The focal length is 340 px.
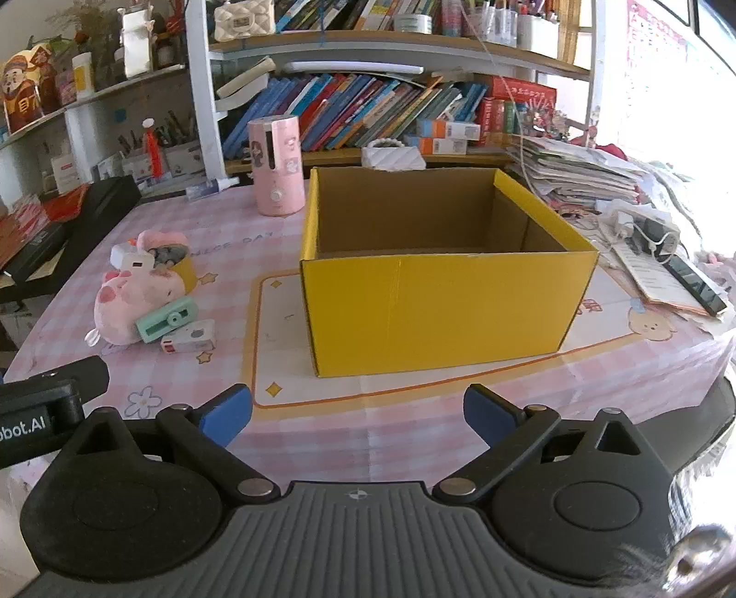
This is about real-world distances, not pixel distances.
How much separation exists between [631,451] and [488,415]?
55 mm

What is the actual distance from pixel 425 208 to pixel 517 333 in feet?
0.691

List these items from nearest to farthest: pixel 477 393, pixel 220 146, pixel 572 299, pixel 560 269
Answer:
1. pixel 477 393
2. pixel 560 269
3. pixel 572 299
4. pixel 220 146

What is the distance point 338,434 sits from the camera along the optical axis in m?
0.254

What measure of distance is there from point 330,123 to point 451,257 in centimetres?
63.0

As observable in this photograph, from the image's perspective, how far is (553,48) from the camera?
1.753ft

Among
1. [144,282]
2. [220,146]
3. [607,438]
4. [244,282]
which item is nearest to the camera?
[607,438]

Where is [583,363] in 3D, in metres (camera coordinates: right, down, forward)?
(0.232, 0.058, 0.288)

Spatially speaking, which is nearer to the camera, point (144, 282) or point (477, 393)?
point (477, 393)

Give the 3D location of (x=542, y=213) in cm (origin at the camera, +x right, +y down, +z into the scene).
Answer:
(19.0, -9.3, 30.1)

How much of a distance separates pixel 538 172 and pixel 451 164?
23.4cm

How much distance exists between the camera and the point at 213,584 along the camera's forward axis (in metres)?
0.032

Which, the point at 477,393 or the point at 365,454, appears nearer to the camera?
the point at 477,393

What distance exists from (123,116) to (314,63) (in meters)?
0.651

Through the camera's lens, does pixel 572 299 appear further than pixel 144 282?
No

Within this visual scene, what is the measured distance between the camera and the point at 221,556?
0.124ft

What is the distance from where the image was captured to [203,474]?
0.202 ft

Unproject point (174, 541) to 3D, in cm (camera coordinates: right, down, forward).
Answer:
(-2.8, 3.7, 3.9)

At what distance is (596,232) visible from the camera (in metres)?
0.507

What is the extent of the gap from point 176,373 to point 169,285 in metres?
0.092

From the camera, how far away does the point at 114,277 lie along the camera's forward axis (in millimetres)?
310

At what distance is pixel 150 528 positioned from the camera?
0.131 feet

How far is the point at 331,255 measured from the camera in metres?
0.449
